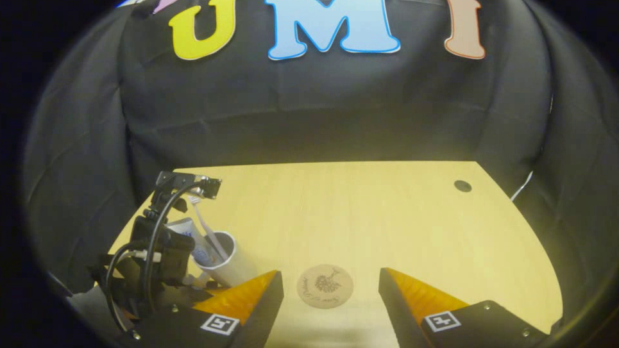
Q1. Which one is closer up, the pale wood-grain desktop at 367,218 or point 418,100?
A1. pale wood-grain desktop at 367,218

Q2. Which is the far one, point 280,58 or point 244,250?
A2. point 280,58

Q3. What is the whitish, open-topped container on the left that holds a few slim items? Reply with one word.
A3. Cup

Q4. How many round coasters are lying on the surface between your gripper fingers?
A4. Just one

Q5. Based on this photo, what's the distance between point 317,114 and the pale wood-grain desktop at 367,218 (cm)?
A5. 35.2

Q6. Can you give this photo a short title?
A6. Gripper over a desk with coaster and cup

